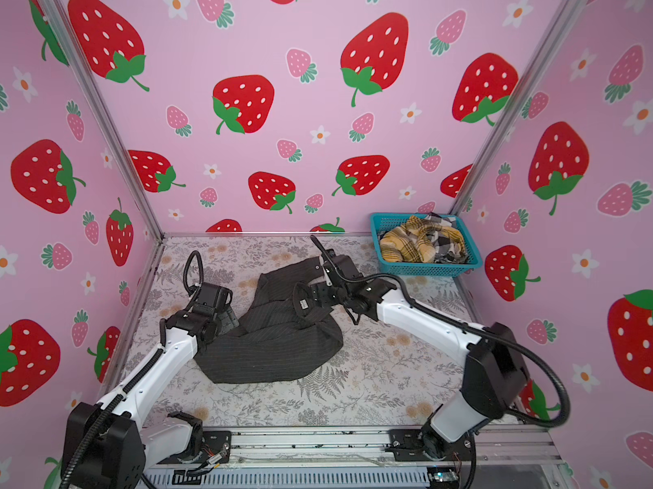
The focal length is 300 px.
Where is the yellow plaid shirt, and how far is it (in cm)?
(394, 243), 105.2 cm
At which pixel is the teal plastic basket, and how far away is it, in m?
(380, 221), 1.176 m
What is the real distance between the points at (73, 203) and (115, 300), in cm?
35.8
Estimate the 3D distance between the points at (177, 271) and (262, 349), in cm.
46.8
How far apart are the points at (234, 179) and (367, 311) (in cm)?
70.9
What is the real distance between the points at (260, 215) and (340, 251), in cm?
34.6
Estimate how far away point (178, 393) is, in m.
0.842
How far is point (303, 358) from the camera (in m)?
0.874
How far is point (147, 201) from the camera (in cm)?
112.5
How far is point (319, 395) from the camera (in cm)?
83.9
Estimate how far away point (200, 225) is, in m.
1.231
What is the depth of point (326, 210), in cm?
118.6
